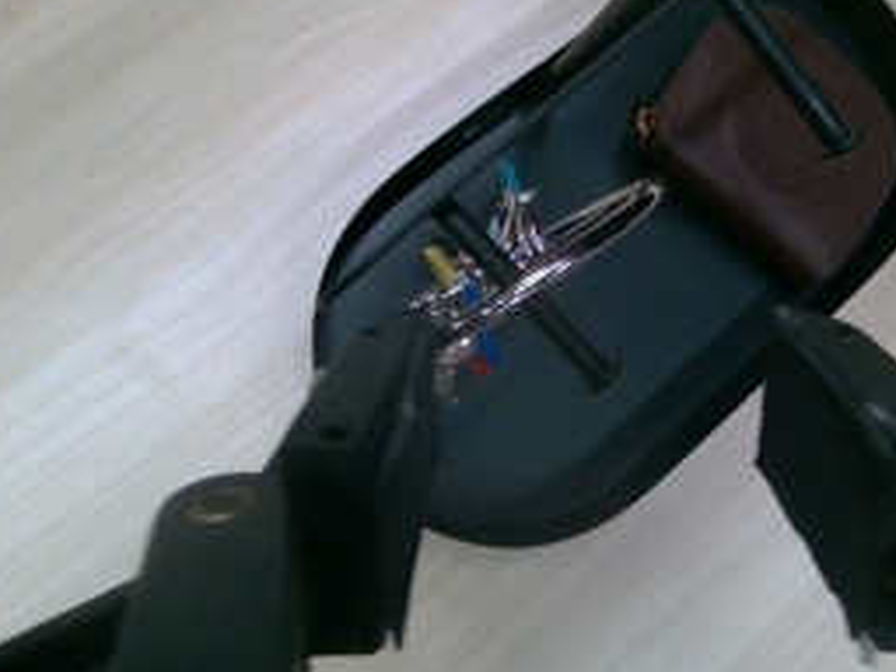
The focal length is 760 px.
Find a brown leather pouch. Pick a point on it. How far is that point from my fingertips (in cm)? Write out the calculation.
Where the fingertips would meet: pixel (593, 369), depth ≈ 11.4 cm
Brown leather pouch: pixel (733, 145), depth ≈ 29.9 cm
Ahead = object depth - fingertip depth = 29.9 - 11.4 = 18.5 cm
Right of the fingertips ≈ 7.1 cm
Down from the fingertips ≈ -7.6 cm
Distance = sqrt(ahead^2 + right^2 + down^2) = sqrt(18.5^2 + 7.1^2 + (-7.6)^2) = 21.2 cm
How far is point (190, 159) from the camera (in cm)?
28.3
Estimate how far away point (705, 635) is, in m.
0.323
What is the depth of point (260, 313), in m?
0.286
